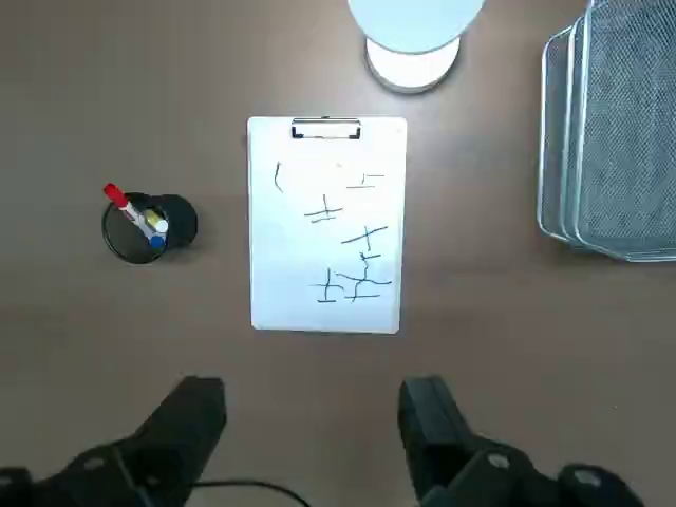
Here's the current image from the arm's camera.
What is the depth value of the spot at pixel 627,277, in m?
The estimated depth of the spot at pixel 627,277 from the camera is 0.575m.
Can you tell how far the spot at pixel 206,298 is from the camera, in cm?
Measured from the camera, the spot at pixel 206,298 is 61.7cm away.
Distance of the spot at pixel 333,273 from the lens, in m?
From the lens, the spot at pixel 333,273 is about 0.597m away.
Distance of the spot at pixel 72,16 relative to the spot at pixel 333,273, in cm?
The real-world distance between the spot at pixel 333,273 and the spot at pixel 72,16 is approximately 50.6cm.
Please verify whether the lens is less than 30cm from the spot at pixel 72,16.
Nope.
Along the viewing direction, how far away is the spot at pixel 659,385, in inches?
The spot at pixel 659,385 sits 23.6in from the camera.
